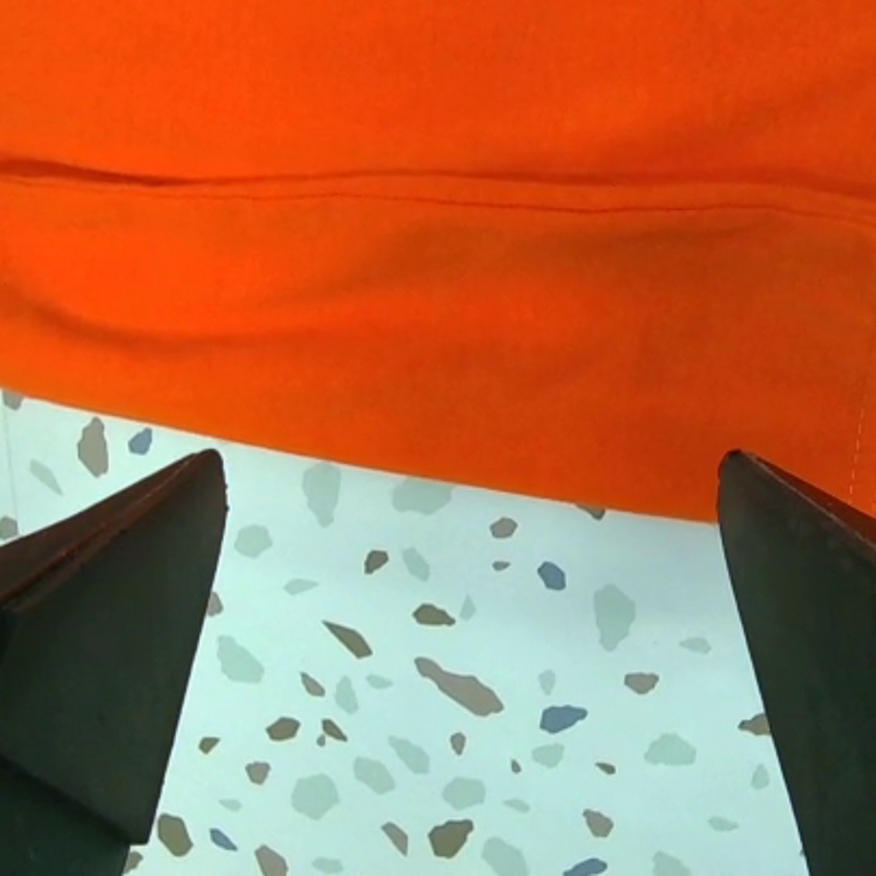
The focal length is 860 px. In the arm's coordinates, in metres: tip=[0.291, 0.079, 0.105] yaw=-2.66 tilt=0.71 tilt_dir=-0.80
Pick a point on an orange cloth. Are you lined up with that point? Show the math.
Orange cloth: pixel (573, 165)
Going straight down, the gripper lands at: (552, 367)
Gap right in the image ≈ 0.005 m
Gap up in the image ≈ 0.055 m
Image right, in the arm's axes = (cos(yaw), sin(yaw)) = (cos(-2.66), sin(-2.66)) = (-0.886, -0.463)
Image up, in the arm's axes = (-sin(yaw), cos(yaw)) = (0.463, -0.886)
Move = gap right * image right + gap up * image up = 0.005 * (-0.886, -0.463) + 0.055 * (0.463, -0.886) = (0.021, -0.051) m
Target = tip + move = (0.291, 0.079) + (0.021, -0.051) = (0.312, 0.028) m
Length of the move = sqrt(0.021^2 + (-0.051)^2) = 0.055 m
Lined up (within 0.02 m)? 0.055 >= 0.02, so no
